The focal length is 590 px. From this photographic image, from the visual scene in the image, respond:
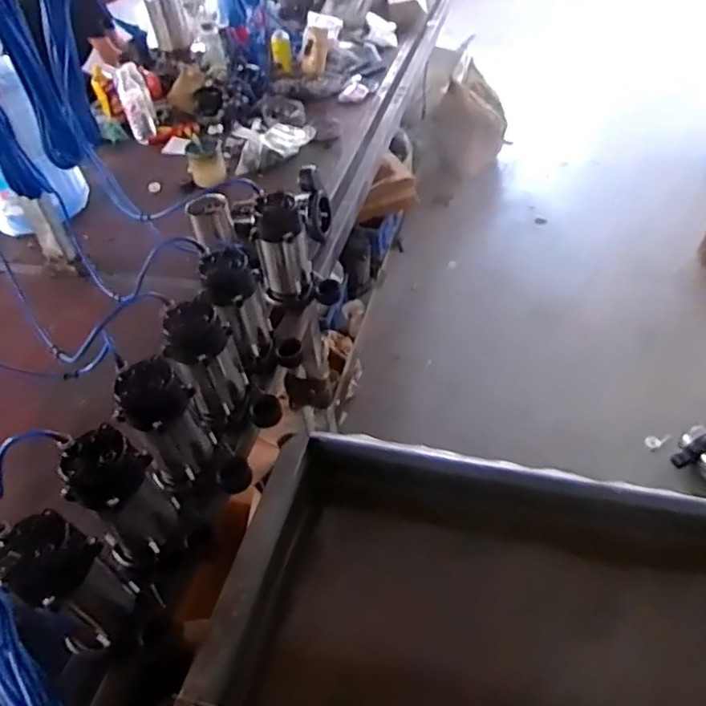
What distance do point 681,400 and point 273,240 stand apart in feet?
6.13

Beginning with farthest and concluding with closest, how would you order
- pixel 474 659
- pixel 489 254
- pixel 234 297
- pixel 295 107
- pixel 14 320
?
pixel 489 254
pixel 295 107
pixel 14 320
pixel 474 659
pixel 234 297

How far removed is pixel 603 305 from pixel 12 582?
2417 millimetres

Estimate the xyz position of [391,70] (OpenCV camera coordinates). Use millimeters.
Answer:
(134, -998, 2066)

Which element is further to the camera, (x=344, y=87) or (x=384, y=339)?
(x=384, y=339)

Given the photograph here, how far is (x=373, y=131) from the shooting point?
1.77m

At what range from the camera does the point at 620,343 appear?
2.43 meters

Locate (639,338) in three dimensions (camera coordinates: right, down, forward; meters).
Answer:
(1.181, -0.058, 2.411)

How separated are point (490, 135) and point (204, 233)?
6.345 feet

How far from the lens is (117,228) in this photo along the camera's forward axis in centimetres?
141.0

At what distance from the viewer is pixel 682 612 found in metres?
0.95

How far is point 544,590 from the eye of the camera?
1097mm

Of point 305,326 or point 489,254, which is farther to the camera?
point 489,254

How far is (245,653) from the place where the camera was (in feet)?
2.67

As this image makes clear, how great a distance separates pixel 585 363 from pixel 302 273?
168.8 cm

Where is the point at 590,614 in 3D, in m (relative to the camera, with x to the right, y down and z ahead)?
(0.421, 0.465, 1.040)

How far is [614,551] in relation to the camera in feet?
3.44

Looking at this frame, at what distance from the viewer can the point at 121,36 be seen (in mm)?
2252

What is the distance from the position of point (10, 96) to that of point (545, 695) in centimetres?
161.4

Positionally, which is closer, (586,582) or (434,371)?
(586,582)

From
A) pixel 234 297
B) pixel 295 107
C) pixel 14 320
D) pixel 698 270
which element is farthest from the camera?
pixel 698 270

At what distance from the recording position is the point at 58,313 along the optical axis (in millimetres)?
1417

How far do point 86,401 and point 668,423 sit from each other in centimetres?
205.4
